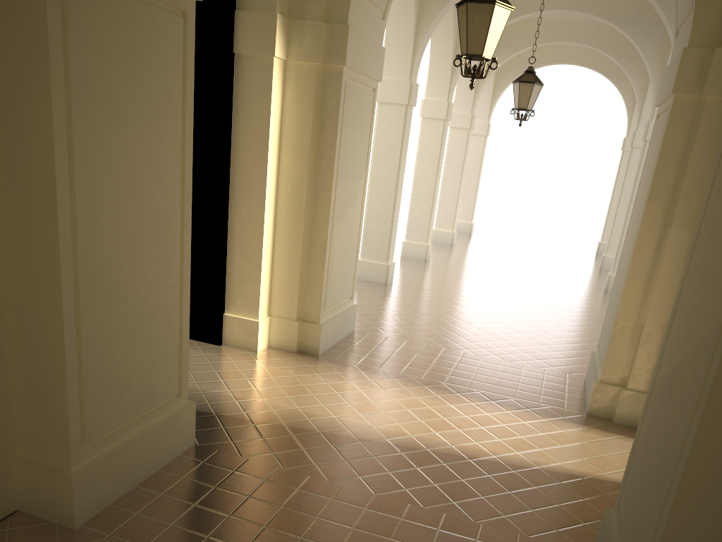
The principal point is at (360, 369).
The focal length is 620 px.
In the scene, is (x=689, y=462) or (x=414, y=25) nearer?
(x=689, y=462)

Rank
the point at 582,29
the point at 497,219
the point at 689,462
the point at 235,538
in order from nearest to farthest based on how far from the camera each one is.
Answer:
1. the point at 689,462
2. the point at 235,538
3. the point at 582,29
4. the point at 497,219

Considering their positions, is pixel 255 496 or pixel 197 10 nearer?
pixel 255 496

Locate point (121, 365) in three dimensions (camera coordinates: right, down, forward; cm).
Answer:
(-174, -3, 450)

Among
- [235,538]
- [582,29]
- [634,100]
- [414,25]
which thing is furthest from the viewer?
[634,100]

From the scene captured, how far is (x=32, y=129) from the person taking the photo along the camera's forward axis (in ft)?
11.6

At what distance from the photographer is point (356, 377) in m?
7.75

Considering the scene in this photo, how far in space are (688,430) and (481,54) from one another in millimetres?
3744

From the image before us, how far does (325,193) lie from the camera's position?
7.73 metres

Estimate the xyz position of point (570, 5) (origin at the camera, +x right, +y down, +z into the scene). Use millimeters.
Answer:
(4757, -8255, 14004)

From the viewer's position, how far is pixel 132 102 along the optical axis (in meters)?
4.03

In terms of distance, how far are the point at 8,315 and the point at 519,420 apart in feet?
17.1

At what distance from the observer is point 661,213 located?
21.7 feet

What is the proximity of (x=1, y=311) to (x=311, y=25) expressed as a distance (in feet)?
16.6

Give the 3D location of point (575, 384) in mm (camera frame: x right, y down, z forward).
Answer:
(2937, 210, 8447)

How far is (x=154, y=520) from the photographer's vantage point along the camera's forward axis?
452cm

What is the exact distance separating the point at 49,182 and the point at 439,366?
582 centimetres

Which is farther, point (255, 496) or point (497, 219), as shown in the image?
point (497, 219)

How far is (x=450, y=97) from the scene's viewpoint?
15475 mm

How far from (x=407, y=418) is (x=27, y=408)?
12.5 feet

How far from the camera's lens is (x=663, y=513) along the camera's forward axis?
3101mm

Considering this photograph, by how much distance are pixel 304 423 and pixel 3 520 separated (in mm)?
2839

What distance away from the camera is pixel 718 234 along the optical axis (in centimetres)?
324
